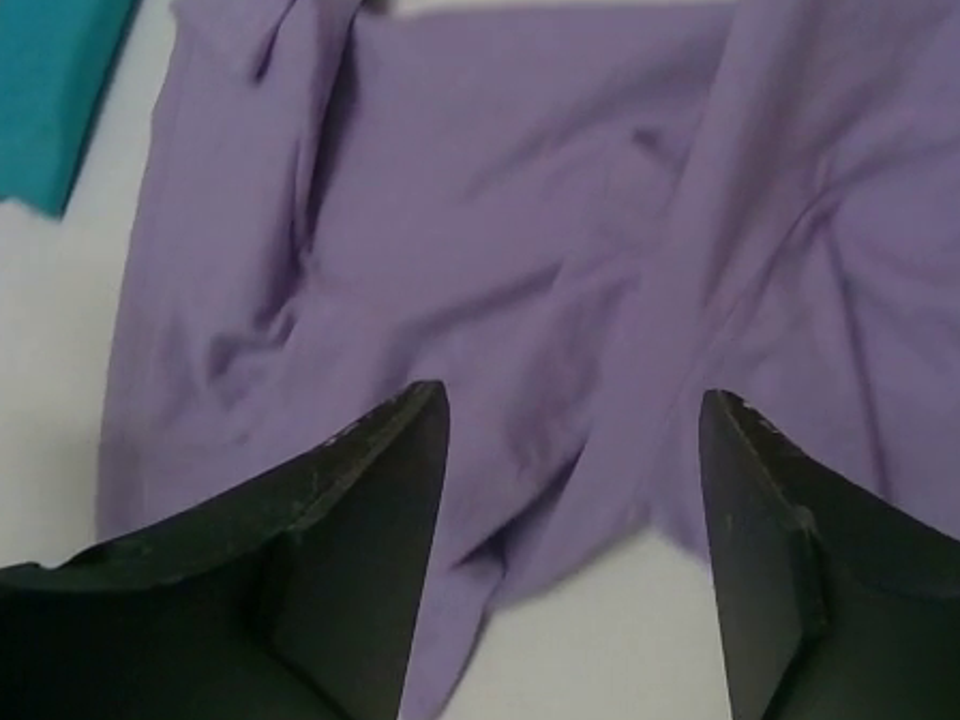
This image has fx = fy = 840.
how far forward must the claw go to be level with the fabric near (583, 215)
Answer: 18.5 centimetres
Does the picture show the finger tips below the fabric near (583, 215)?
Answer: yes
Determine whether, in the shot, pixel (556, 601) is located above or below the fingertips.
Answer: below
